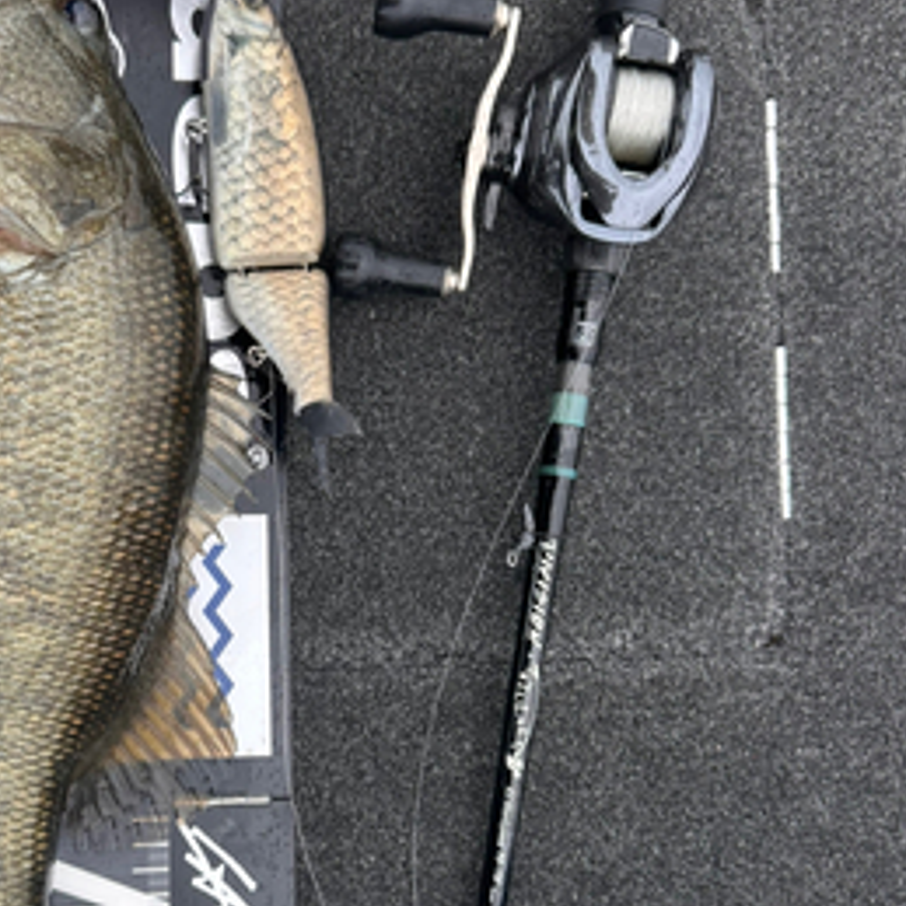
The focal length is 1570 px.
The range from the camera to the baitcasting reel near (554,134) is 615 millimetres.
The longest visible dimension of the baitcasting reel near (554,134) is 161 millimetres.
